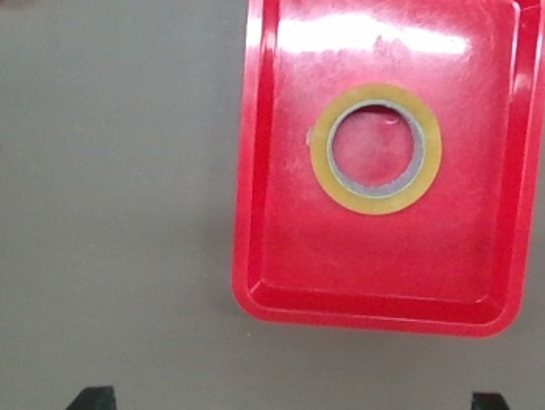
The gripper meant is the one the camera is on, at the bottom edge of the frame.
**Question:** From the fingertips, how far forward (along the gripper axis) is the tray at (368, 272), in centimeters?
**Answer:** 40.3

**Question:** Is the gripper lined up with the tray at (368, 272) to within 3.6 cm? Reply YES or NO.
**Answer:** NO

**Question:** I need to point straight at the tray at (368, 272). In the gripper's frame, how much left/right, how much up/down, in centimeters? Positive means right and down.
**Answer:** [4.3, 6.8]

